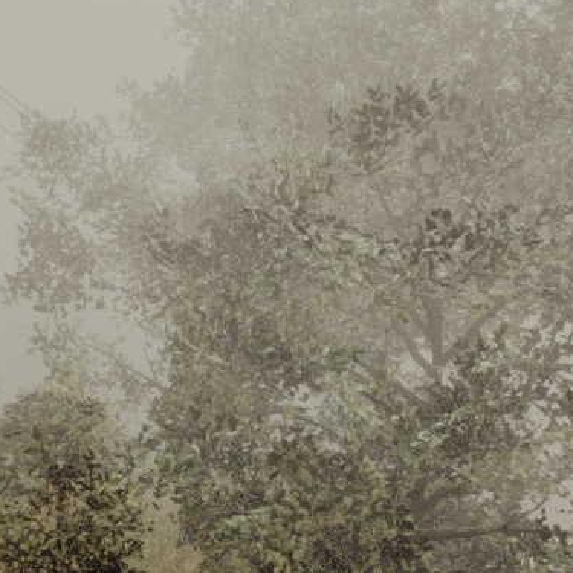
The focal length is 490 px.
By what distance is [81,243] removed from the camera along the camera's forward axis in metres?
11.2

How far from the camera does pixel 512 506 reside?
10.1 metres

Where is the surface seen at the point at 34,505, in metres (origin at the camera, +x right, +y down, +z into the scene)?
(-3.11, 2.69, 5.48)

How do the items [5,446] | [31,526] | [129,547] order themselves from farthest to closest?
[5,446] → [129,547] → [31,526]

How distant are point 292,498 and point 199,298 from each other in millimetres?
3547

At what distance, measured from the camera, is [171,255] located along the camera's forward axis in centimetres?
845

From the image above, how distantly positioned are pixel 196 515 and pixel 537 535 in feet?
20.1

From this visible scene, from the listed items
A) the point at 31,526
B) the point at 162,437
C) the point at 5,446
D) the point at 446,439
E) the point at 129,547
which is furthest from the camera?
the point at 5,446

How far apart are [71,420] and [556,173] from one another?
8954 millimetres

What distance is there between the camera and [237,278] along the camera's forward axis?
724cm

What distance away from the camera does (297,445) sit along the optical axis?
847 centimetres

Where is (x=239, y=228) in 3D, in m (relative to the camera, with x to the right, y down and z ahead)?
(-0.82, -0.91, 7.97)

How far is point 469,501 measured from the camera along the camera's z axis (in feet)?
31.0

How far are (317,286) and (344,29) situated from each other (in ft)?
16.4

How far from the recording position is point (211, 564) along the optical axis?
744cm

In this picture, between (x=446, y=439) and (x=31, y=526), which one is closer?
(x=31, y=526)

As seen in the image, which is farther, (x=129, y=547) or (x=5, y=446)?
(x=5, y=446)

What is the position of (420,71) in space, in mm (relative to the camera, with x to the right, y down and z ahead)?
(2387, -3944, 9775)

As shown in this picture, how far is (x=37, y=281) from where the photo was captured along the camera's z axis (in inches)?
431

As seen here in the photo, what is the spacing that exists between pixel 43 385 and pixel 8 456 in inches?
537

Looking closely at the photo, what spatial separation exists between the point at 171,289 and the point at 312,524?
5.08 metres

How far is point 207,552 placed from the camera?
7617mm

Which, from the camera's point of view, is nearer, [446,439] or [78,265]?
[446,439]
